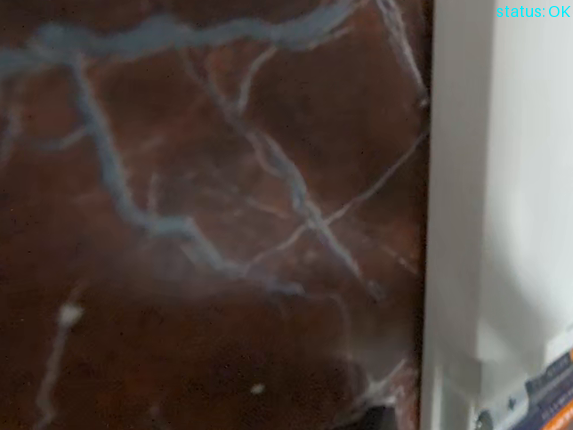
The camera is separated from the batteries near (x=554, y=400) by 107 millimeters.
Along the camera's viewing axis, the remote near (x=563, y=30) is 77 millimeters out.
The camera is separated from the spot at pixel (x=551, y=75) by 80 millimeters.
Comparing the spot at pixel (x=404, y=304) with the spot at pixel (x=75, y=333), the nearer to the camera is the spot at pixel (x=75, y=333).
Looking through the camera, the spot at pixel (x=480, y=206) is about 86 millimeters away.
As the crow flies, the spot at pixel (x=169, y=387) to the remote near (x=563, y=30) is 67 millimeters.
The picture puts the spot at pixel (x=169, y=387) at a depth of 85 millimeters.
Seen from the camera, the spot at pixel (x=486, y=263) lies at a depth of 89 millimeters.
